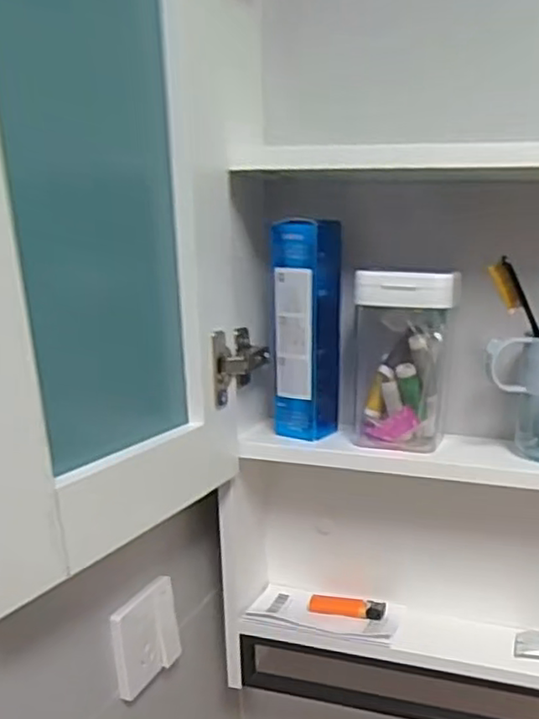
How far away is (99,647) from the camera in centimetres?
51.0

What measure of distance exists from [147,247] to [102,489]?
0.187 m

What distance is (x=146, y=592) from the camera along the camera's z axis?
0.561 meters

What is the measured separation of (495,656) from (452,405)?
0.252 metres

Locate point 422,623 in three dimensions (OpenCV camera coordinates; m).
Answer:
(0.156, 0.272, 0.629)

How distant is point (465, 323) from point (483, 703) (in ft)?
1.476

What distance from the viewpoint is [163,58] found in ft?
1.776

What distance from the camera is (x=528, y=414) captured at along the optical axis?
1.885 feet

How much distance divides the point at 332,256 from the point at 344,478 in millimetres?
217

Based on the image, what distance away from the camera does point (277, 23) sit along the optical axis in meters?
0.664

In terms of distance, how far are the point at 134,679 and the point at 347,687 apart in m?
0.315

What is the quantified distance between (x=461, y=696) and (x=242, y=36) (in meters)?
0.698

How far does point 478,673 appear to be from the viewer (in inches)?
23.07

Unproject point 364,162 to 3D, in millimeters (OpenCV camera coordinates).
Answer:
(83, -151, 632)

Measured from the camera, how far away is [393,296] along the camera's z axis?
575 mm

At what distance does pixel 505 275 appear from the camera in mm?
541

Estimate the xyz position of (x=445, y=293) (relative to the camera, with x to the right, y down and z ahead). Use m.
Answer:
(0.143, -0.044, 0.562)

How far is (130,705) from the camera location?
54.5 centimetres
